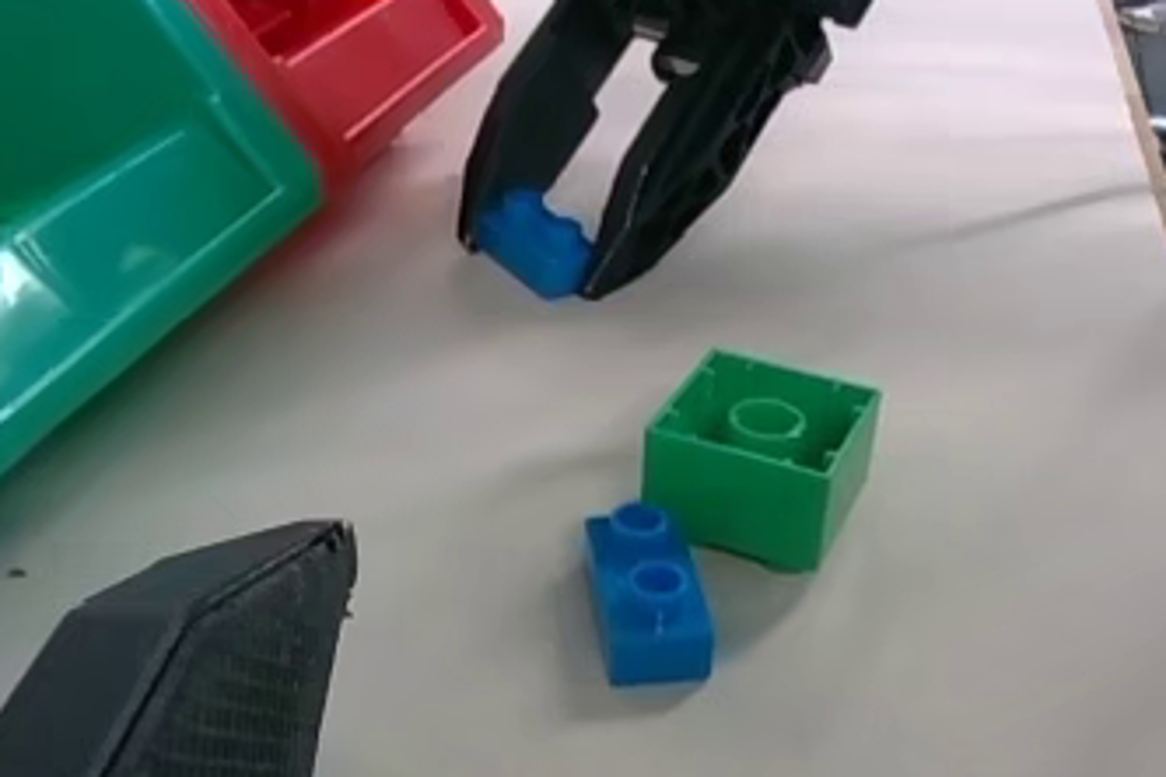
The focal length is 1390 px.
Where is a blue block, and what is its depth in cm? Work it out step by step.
Location: (660, 635)
Edges: (598, 605), (698, 585)
Size in the image = sqrt((698 - 598)^2 + (605 - 585)^2) = 102 px
Actual size ≈ 1.6 cm
Depth = focal length * actual size / size in the image = 1390 * 1.6 / 102 = 21.8 cm
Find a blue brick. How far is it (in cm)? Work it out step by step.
Location: (540, 243)
Edges: (493, 208), (584, 280)
Size in the image = sqrt((584 - 493)^2 + (280 - 208)^2) = 116 px
Actual size ≈ 2.7 cm
Depth = focal length * actual size / size in the image = 1390 * 2.7 / 116 = 32.4 cm
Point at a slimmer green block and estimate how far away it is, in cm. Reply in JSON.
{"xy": [761, 453], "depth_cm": 23.4}
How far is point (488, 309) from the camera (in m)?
0.306
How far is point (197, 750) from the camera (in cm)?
7.2
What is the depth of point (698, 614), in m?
0.213
